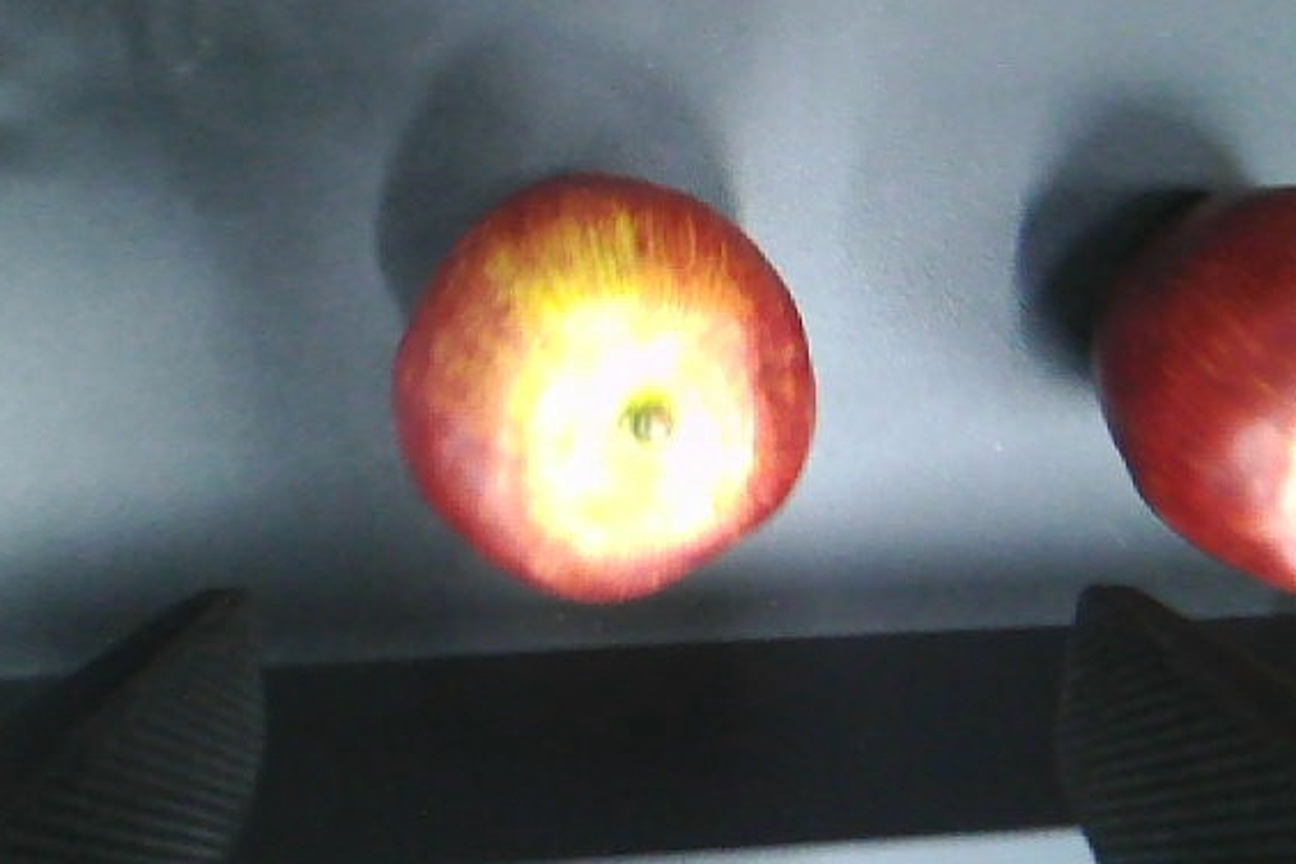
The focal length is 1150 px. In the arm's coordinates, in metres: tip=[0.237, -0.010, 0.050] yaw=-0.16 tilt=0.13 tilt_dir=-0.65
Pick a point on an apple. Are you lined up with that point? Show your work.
Apple: pixel (607, 378)
Where the gripper would land: (613, 437)
Offset right in the picture ≈ -0.001 m
Offset up in the picture ≈ 0.009 m
Picture right, in the arm's axes = (cos(yaw), sin(yaw)) = (cos(-0.16), sin(-0.16)) = (0.987, -0.159)
Picture up, in the arm's axes = (-sin(yaw), cos(yaw)) = (0.159, 0.987)
Move = offset right · picture right + offset up · picture up = -0.001 · (0.987, -0.159) + 0.009 · (0.159, 0.987) = (0.000, 0.009) m
Goal = tip + move = (0.237, -0.010) + (0.000, 0.009) = (0.237, -0.001) m
Length of the move = √(0.000² + 0.009²) = 0.009 m
Lined up (within 0.02 m)? 0.009 < 0.02, so yes
